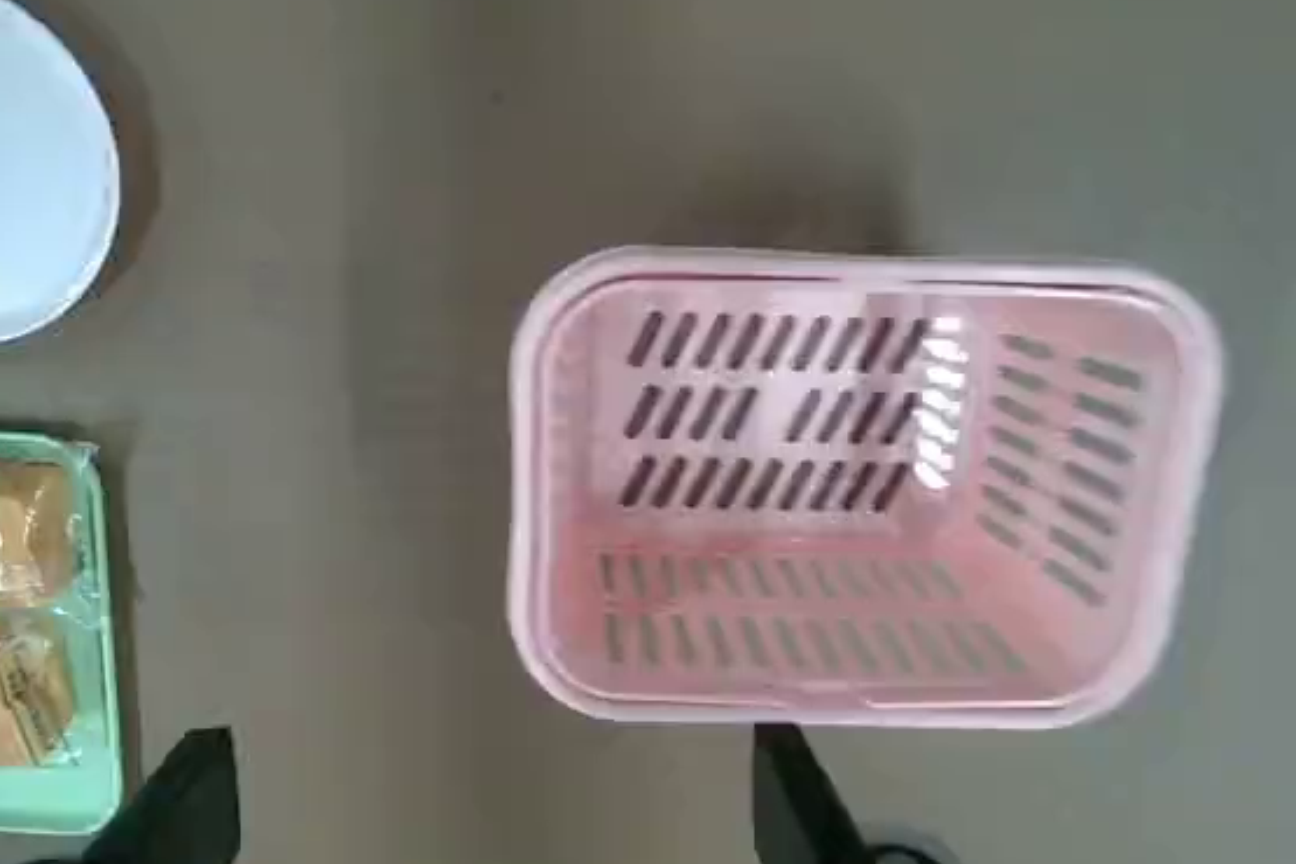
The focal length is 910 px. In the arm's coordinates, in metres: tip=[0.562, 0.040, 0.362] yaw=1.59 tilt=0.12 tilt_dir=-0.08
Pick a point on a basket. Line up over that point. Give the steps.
Basket: at (865, 484)
Where the gripper would land: (537, 434)
Gap right in the picture: about 0.184 m
Gap up in the picture: about -0.071 m
Picture right, in the arm's axes = (cos(yaw), sin(yaw)) = (cos(1.59), sin(1.59)) = (-0.019, 1.000)
Picture up, in the arm's axes = (-sin(yaw), cos(yaw)) = (-1.000, -0.019)
Move = gap right * picture right + gap up * picture up = 0.184 * (-0.019, 1.000) + (-0.071) * (-1.000, -0.019) = (0.068, 0.185) m
Target = tip + move = (0.562, 0.040) + (0.068, 0.185) = (0.630, 0.225) m
Length of the move = sqrt(0.068^2 + 0.185^2) = 0.197 m
Lined up before moving (within 0.02 m)? 0.197 >= 0.02, so no
